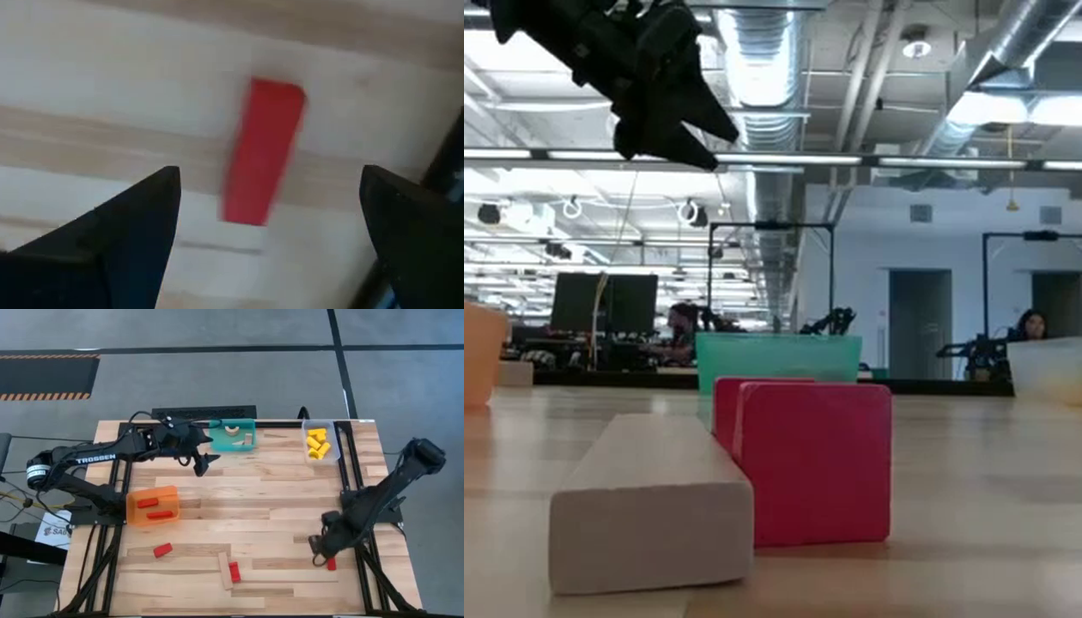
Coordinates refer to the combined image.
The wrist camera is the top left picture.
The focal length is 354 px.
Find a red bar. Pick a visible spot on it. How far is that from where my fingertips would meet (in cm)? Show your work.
Where the fingertips would meet: pixel (272, 182), depth ≈ 10.9 cm
Red bar: pixel (263, 151), depth ≈ 17.2 cm
Ahead = object depth - fingertip depth = 17.2 - 10.9 = 6.3 cm
Right of the fingertips ≈ 0.2 cm
Down from the fingertips ≈ -0.5 cm
Total distance = √(ahead² + right² + down²) = √(6.3² + 0.2² + (-0.5)²) = 6.3 cm
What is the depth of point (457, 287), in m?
0.065
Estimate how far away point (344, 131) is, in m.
0.179
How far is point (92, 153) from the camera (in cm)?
18.3
